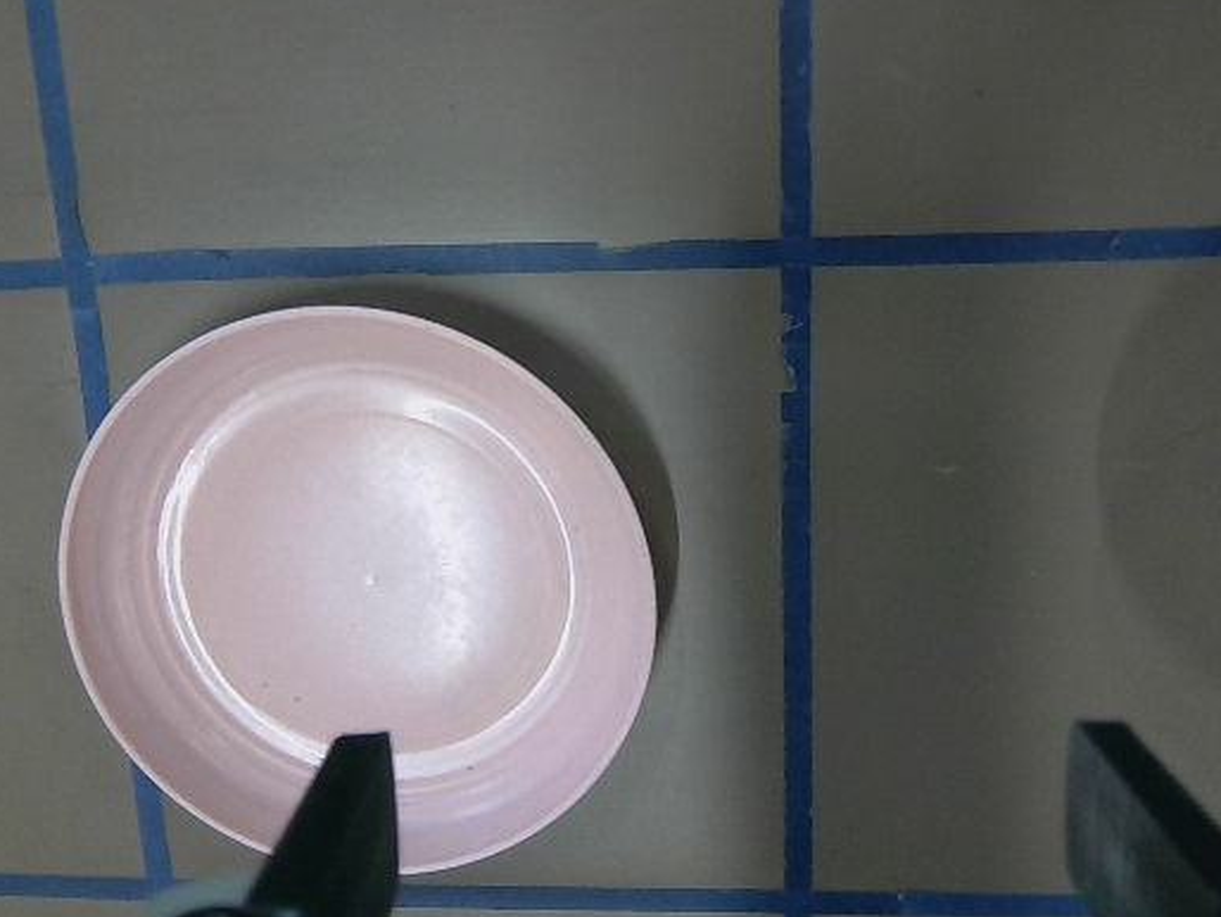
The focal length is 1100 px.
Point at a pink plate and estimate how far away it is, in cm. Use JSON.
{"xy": [338, 523], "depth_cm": 38.9}
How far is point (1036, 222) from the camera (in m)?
0.36
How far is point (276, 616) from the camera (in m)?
0.40
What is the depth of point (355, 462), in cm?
38.4
